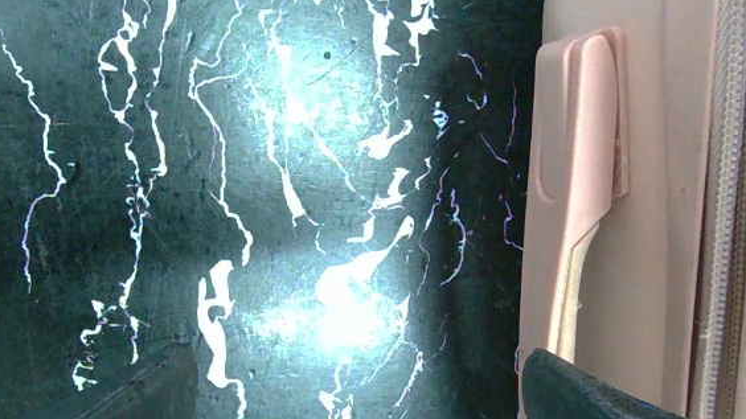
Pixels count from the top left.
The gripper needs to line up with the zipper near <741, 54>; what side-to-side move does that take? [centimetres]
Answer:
7.7 right
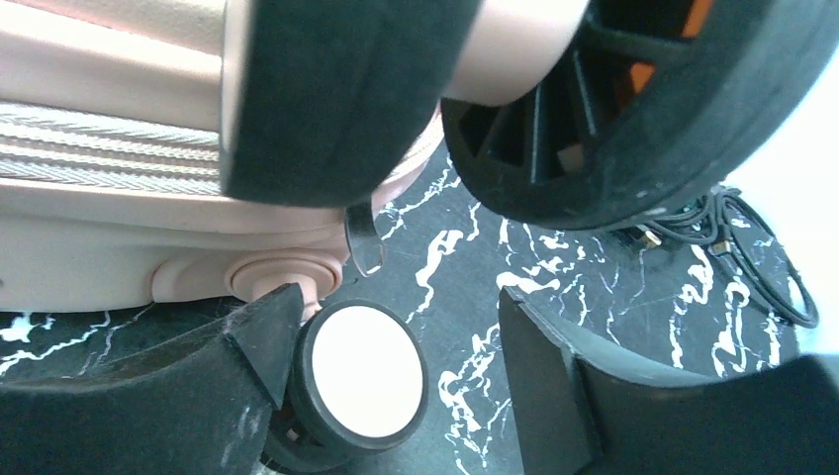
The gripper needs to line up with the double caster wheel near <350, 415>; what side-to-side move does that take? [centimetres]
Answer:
1.6 left
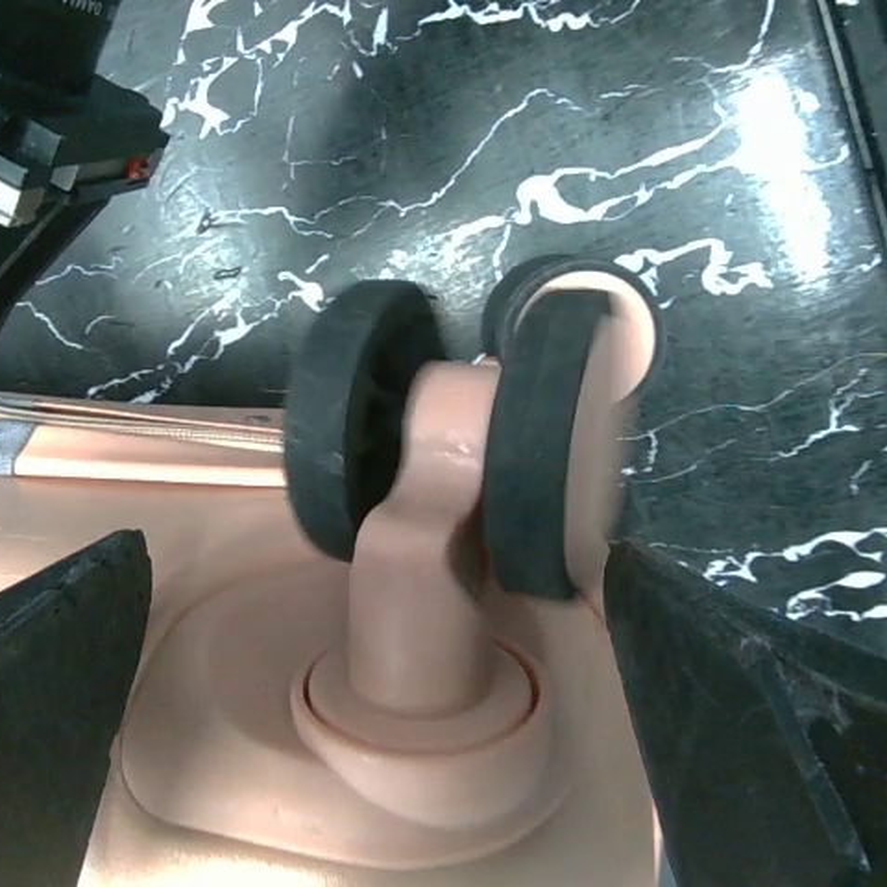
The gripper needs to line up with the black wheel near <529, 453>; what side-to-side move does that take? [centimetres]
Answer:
2.4 right
